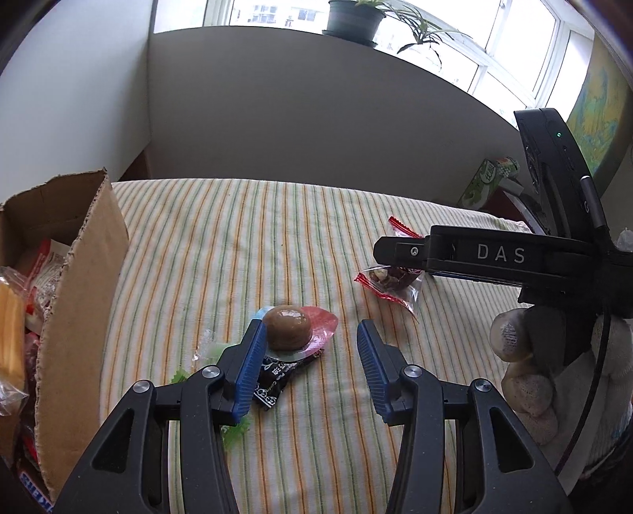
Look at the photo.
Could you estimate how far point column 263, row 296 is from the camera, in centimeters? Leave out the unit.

15.5

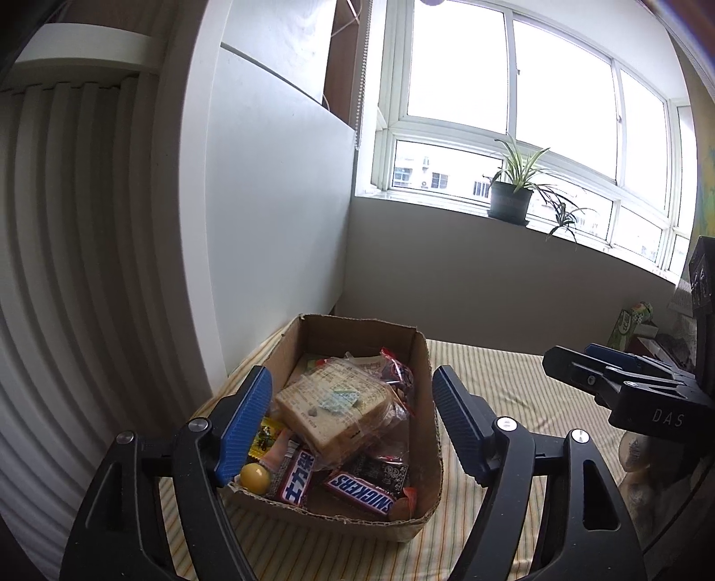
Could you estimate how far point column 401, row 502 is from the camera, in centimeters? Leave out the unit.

16.1

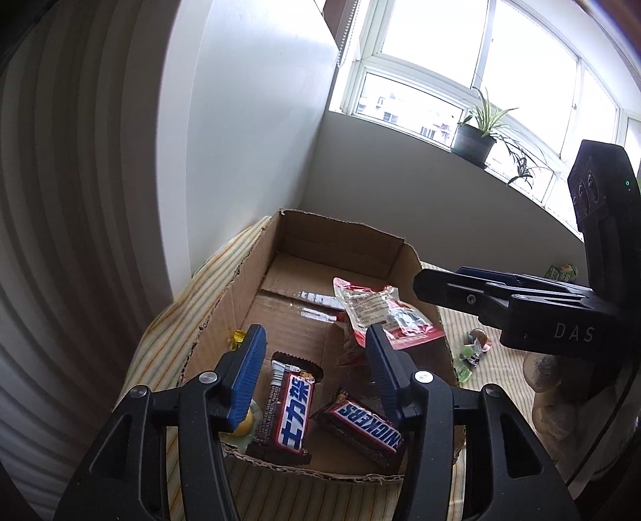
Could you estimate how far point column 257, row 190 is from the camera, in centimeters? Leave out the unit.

35.3

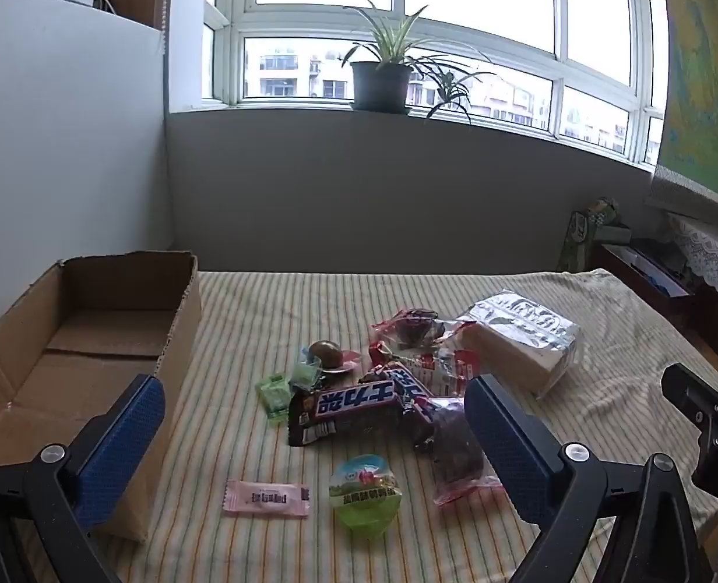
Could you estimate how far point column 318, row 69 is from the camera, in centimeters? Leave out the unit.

129.6

